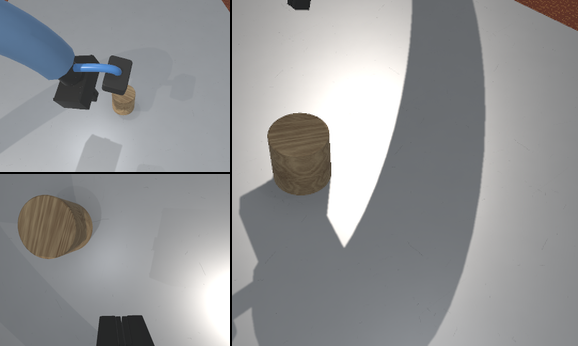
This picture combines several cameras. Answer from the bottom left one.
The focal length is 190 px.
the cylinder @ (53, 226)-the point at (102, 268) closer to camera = The cylinder @ (53, 226).
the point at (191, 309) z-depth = 232 mm.
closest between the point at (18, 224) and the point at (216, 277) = The point at (18, 224).
